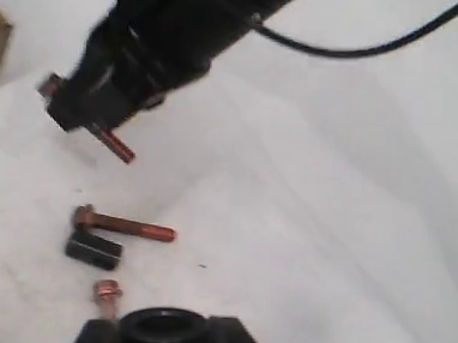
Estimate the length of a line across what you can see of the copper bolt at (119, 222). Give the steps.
Actual size ≈ 7.3 cm
Endpoints: (73, 215), (175, 231)
Size in the image = sqrt((175 - 73)^2 + (231 - 215)^2) = 103 px
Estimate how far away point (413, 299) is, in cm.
47.9
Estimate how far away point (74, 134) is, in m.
0.431
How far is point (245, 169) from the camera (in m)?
0.482
